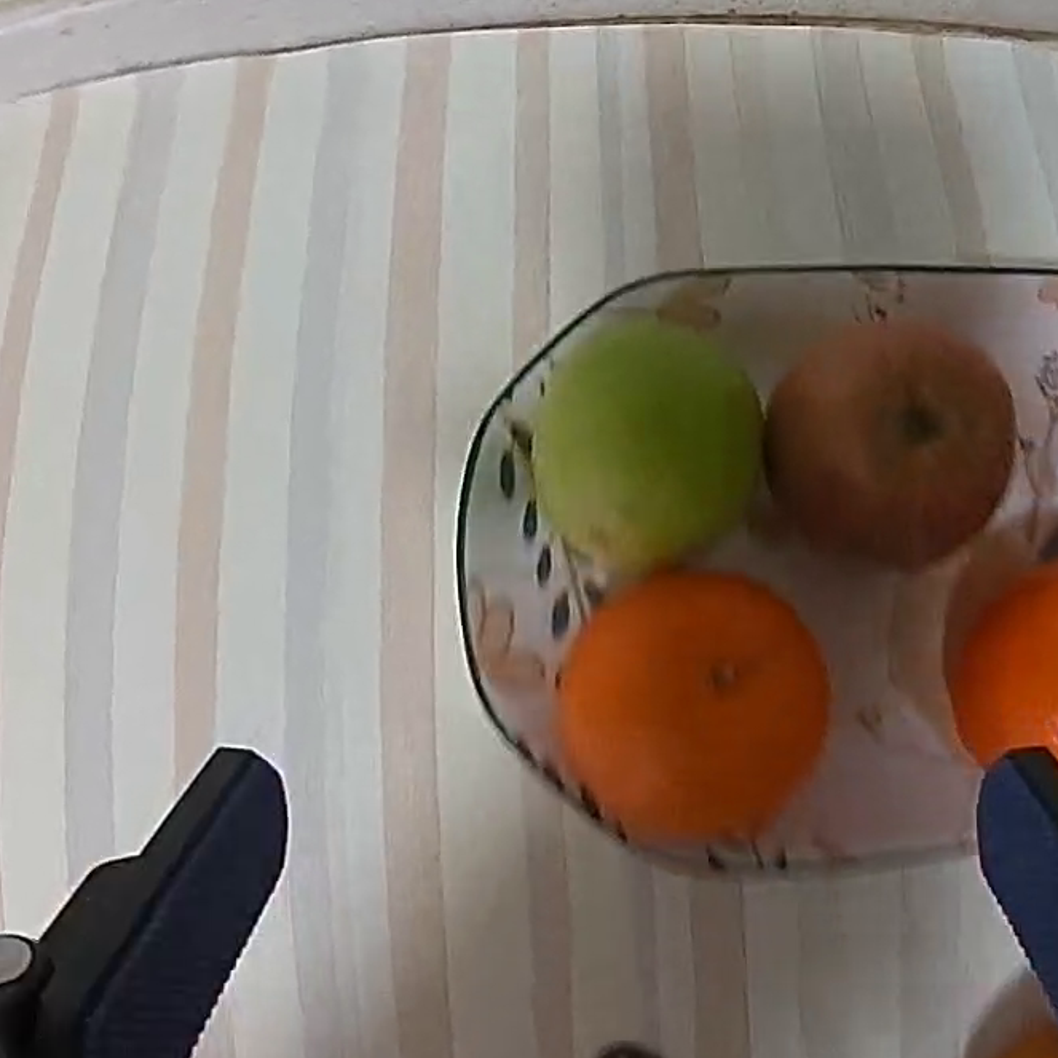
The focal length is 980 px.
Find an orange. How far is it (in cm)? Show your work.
Position in the image: (694, 693)
Edge pixels: (559, 705), (830, 705)
Size in pixels = 830 − 559 = 271 px
Real size ≈ 6.1 cm
Distance = focal length × real size / size in pixels = 980 × 6.1 / 271 = 22.1 cm
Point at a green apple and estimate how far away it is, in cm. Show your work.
Position in the image: (650, 426)
Edge pixels: (603, 566), (689, 331)
Size in pixels = √((689 − 603)² + (566 − 331)²) = 250 px
Real size ≈ 5.9 cm
Distance = focal length × real size / size in pixels = 980 × 5.9 / 250 = 23.1 cm
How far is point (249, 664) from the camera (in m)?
0.262
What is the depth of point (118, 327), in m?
0.285
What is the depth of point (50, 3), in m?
0.271
